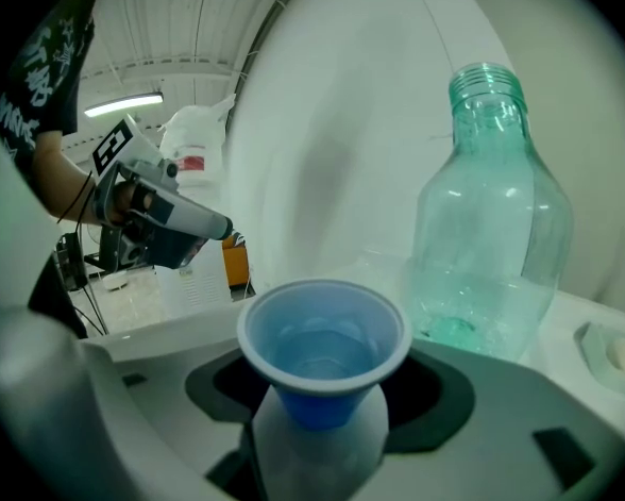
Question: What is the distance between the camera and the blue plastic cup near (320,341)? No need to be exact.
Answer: About 0.10m.

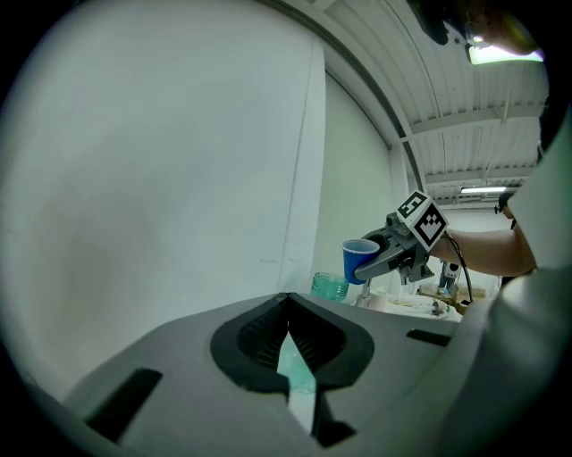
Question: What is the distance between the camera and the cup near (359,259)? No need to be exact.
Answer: About 0.21m.

